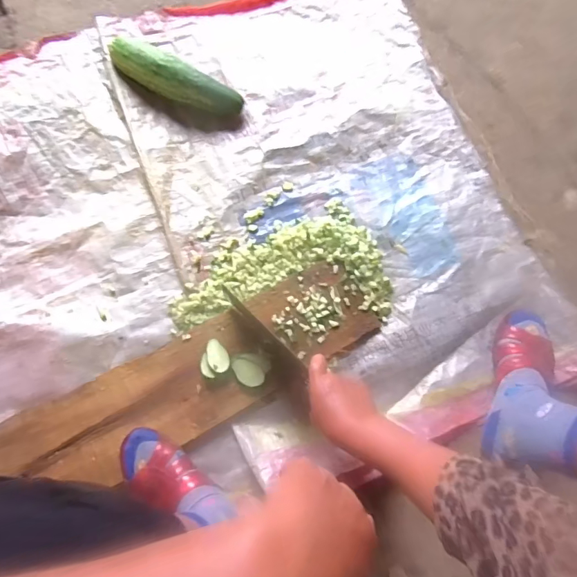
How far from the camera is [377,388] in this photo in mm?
686

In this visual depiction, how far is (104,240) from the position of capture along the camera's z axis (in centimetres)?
74.1

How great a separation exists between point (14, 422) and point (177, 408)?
0.763 ft

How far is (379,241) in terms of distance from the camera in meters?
0.755

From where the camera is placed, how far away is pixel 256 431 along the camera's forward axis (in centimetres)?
65.8

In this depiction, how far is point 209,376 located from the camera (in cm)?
65.7

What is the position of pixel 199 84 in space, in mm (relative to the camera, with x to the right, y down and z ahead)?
(-154, -350, 764)

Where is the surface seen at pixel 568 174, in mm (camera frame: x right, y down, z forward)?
(494, -201, 791)

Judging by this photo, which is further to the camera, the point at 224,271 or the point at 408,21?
the point at 408,21

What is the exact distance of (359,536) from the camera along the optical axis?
259mm

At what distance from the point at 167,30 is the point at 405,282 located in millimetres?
660

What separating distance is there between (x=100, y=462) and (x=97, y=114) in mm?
588

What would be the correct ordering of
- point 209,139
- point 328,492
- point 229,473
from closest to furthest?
point 328,492
point 229,473
point 209,139

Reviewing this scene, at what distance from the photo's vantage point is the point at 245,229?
2.484 ft

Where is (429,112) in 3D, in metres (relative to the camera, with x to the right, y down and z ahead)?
(0.261, -0.326, 0.829)

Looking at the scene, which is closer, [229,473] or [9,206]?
[229,473]

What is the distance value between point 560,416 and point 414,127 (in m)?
0.534

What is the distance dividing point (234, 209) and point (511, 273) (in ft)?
1.557

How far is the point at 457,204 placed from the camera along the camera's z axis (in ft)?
2.536

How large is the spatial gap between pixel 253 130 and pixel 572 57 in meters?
0.650

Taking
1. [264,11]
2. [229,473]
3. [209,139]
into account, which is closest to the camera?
[229,473]

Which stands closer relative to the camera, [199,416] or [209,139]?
[199,416]

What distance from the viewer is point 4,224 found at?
0.751m
